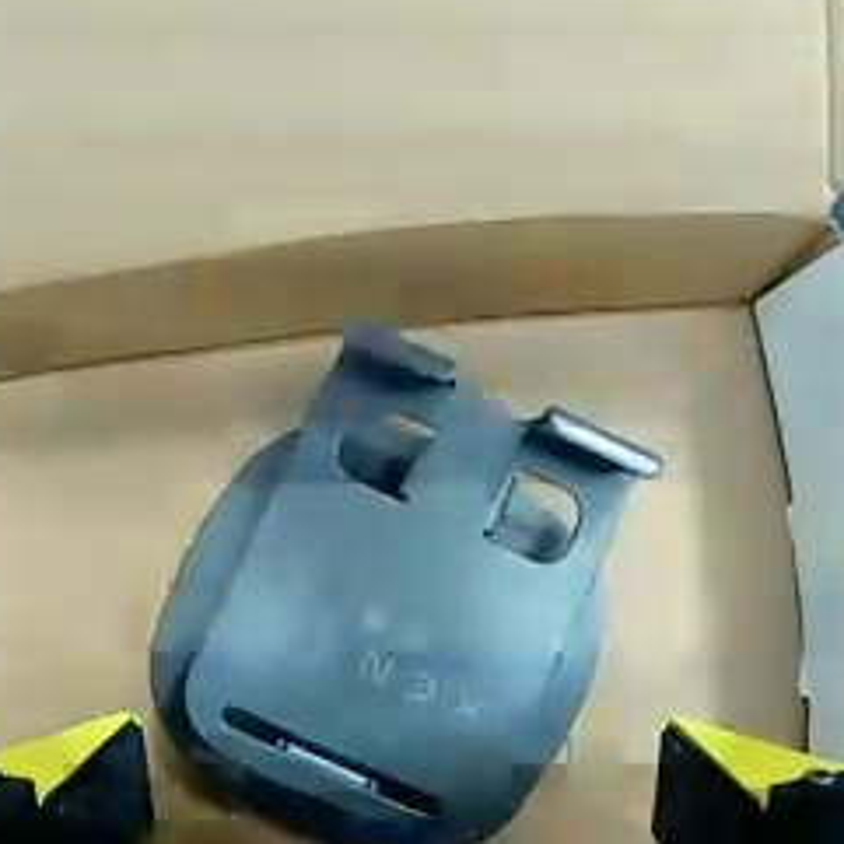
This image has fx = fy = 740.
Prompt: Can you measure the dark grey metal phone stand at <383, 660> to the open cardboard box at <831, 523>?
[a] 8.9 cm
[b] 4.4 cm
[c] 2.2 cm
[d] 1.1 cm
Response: [a] 8.9 cm

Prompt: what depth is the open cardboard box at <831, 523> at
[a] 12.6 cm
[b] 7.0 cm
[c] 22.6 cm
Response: [a] 12.6 cm

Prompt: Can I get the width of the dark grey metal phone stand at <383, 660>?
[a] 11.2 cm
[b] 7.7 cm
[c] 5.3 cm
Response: [b] 7.7 cm

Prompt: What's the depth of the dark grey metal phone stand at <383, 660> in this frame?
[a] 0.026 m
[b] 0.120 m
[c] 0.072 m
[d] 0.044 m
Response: [b] 0.120 m

